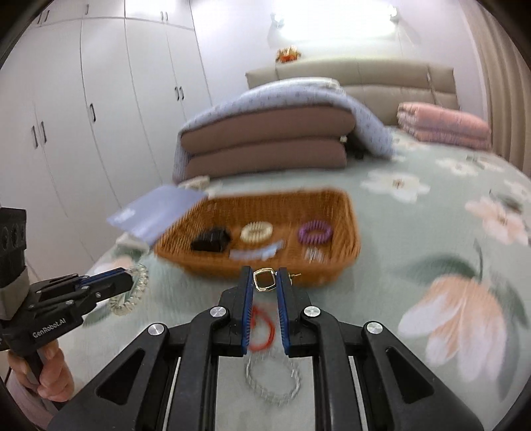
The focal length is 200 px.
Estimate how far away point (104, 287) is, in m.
0.127
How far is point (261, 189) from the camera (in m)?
0.567
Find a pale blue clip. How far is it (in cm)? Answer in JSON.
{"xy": [256, 253], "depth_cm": 28.9}
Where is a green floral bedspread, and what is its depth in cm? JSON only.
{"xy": [415, 232], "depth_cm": 28.0}
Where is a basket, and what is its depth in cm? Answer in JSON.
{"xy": [345, 206], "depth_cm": 27.7}
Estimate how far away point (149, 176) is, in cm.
126.1
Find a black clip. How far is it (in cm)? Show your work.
Position in the image: (212, 240)
Endpoints: (193, 240), (231, 240)
Apparent size = 231 - 193 = 38 px
Real size ≈ 5.9 cm
Depth = focal length * real size / apparent size = 200 * 5.9 / 38 = 31.1 cm
